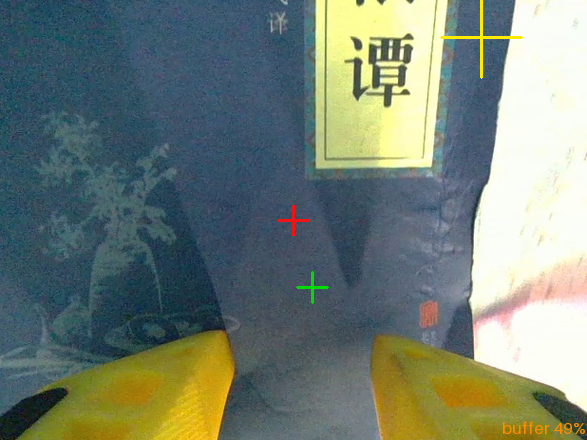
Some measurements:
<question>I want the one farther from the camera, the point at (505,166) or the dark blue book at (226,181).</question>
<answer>the point at (505,166)</answer>
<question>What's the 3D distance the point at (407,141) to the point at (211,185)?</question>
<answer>50mm</answer>
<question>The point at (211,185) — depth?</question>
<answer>90mm</answer>
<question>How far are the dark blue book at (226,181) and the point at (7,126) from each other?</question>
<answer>51mm</answer>
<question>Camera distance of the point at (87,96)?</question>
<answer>84mm</answer>
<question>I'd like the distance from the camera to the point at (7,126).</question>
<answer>83mm</answer>
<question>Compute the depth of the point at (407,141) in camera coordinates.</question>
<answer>92mm</answer>
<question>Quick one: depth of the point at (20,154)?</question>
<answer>85mm</answer>
